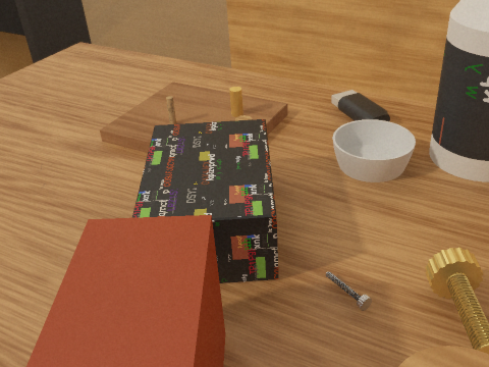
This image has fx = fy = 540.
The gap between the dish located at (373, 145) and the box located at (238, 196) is 42 mm.
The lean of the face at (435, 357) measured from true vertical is 90 deg.
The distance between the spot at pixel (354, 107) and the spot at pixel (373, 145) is 42 mm.
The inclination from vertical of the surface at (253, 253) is 0 deg.
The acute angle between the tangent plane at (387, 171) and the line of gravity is 15 deg.
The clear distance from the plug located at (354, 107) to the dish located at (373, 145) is 17 mm.
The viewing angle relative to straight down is 56 deg.
